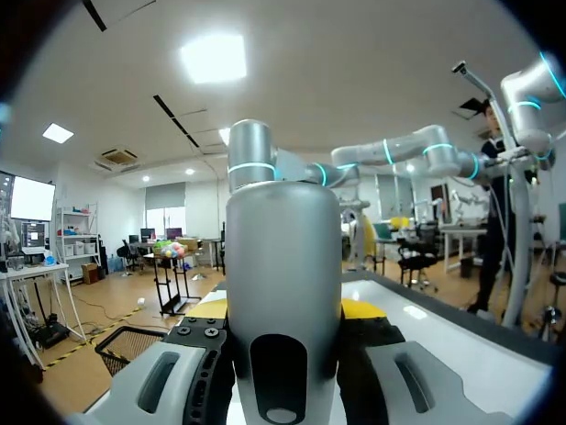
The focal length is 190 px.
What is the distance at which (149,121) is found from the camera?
7.062ft

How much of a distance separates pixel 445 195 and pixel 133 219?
8873 millimetres

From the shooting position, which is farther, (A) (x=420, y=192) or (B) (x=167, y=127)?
(A) (x=420, y=192)

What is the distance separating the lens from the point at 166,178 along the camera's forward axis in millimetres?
4542

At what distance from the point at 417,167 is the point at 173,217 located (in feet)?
22.376

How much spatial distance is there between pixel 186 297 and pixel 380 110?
401.7cm

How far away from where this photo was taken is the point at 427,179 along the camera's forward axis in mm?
4368

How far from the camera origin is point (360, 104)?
2338 millimetres

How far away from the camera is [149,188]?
4.700 metres

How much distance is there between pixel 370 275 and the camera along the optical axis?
2.331 feet

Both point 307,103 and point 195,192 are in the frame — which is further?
point 195,192

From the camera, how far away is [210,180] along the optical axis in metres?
5.083

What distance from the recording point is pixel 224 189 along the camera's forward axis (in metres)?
5.133

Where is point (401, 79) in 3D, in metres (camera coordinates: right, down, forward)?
(1.430, -1.653, 1.632)

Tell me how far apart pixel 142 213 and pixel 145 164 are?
1.830 metres

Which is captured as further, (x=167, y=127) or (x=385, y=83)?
(x=167, y=127)

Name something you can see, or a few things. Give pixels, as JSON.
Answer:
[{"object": "probe", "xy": [283, 266]}]

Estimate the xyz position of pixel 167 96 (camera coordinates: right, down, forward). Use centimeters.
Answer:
(-143.4, -143.2, 177.0)
